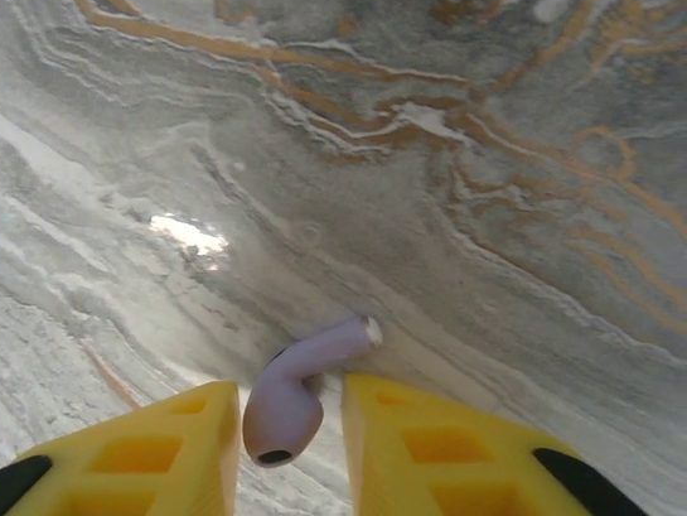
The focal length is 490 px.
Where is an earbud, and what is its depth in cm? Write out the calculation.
Position in the image: (281, 422)
Endpoints: (250, 456), (348, 320)
Size in pixels = sqrt((348 - 250)**2 + (456 - 320)**2) = 168 px
Actual size ~ 3.0 cm
Distance from the camera = focal length * actual size / size in pixels = 490 * 3.0 / 168 = 8.8 cm
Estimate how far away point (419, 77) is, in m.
0.074
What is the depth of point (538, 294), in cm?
7.9
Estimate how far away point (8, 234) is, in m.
0.104
